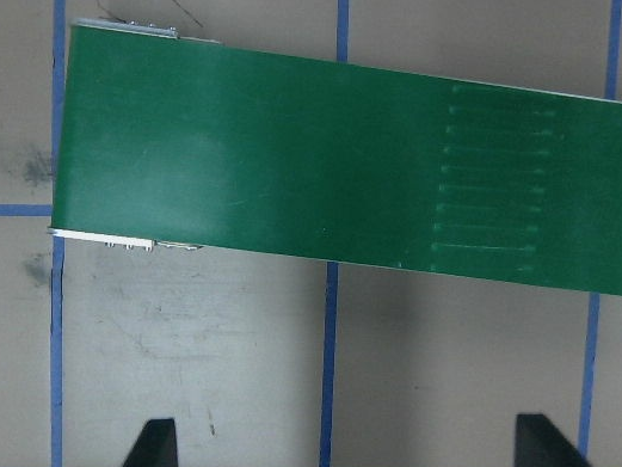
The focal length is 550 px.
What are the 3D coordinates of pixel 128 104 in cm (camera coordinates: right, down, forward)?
(-13.6, -9.6, 40.7)

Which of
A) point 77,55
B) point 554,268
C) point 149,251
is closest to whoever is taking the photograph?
point 77,55

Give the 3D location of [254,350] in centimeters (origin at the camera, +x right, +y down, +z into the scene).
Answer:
(-5.0, 10.5, 49.5)

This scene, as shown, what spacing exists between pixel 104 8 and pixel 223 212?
21.3cm

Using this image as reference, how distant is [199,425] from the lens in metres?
0.496

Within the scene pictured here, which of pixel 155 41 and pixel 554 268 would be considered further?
pixel 554 268

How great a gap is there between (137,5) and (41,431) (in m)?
0.384

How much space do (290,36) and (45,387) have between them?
377mm

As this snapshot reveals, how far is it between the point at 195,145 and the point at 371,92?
14.0 cm

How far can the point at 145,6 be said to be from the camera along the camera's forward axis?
1.534ft

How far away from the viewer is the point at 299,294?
49.3cm

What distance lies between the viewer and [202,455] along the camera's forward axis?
498 mm

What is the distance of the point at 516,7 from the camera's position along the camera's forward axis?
1.596 ft

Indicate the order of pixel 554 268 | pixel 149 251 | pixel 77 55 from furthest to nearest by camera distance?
pixel 149 251, pixel 554 268, pixel 77 55

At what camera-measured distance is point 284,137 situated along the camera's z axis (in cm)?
41.8

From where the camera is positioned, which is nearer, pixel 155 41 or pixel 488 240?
pixel 155 41

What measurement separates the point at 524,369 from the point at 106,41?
450 millimetres

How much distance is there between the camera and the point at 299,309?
1.622 feet

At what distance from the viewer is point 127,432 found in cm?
49.3

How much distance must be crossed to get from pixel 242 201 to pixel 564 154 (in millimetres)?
252

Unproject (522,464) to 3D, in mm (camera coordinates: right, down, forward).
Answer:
(54, 59, 143)

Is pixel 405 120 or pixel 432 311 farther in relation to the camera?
pixel 432 311

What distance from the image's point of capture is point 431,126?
425mm
